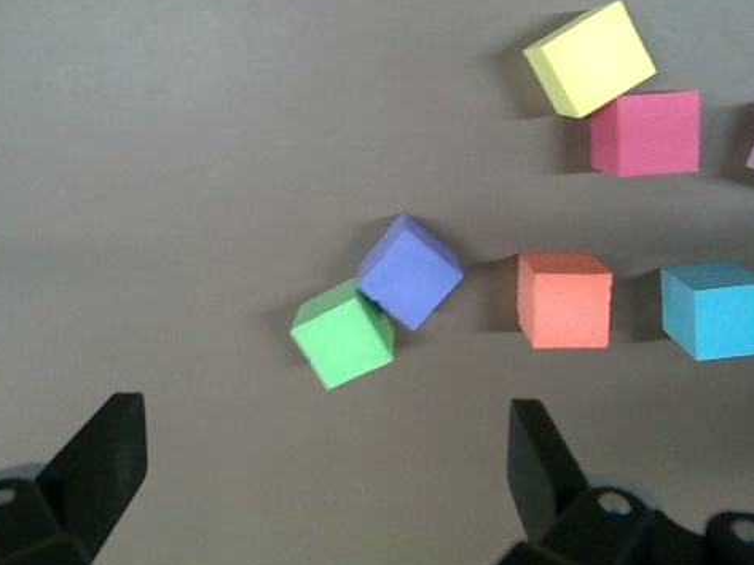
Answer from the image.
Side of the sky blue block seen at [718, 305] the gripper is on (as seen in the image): left
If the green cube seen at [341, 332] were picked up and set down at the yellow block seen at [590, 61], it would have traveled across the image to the right.
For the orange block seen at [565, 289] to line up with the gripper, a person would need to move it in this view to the left.
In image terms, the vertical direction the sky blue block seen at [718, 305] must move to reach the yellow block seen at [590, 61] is up.
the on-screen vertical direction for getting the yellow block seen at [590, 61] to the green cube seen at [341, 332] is down
